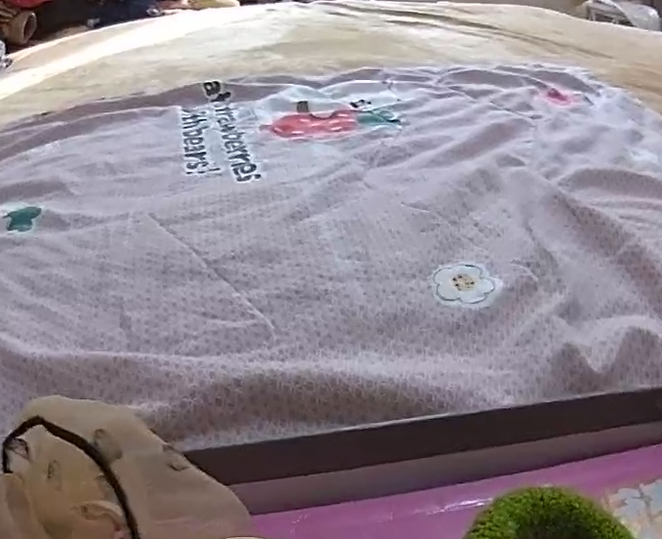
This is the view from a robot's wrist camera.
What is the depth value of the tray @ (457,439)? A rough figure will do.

19 cm

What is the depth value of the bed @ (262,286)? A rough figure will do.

29 cm

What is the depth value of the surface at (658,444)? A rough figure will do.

21 cm

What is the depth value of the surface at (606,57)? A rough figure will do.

90 cm

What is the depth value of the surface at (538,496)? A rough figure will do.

17 cm

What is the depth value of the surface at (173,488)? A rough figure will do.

13 cm

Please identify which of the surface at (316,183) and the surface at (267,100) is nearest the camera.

The surface at (316,183)

